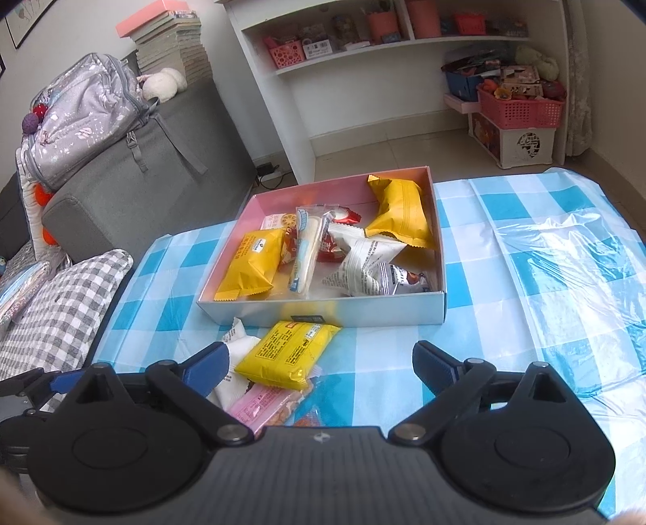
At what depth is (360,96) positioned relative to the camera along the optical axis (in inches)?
42.68

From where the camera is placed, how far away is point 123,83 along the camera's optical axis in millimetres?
477

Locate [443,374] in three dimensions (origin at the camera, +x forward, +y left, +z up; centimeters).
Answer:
(9.9, -4.5, -3.7)

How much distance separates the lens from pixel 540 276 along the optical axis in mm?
246

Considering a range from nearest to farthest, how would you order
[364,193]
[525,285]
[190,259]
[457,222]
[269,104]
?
1. [525,285]
2. [457,222]
3. [364,193]
4. [190,259]
5. [269,104]

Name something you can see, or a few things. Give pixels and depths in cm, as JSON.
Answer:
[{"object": "yellow packet", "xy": [288, 355], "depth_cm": 23.0}]

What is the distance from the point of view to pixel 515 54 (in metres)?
0.685

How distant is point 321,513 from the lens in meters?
0.036

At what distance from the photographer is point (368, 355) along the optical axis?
256 millimetres

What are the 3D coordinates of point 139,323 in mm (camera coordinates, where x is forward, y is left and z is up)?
(384, 268, -72)

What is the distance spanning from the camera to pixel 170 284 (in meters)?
0.420

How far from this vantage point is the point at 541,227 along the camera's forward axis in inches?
11.15

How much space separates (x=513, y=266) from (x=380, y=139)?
1.115m

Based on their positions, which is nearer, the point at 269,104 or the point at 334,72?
the point at 269,104

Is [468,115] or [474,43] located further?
[468,115]

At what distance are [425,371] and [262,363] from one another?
0.145 metres

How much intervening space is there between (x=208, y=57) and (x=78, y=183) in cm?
83.1

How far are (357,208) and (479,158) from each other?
852mm
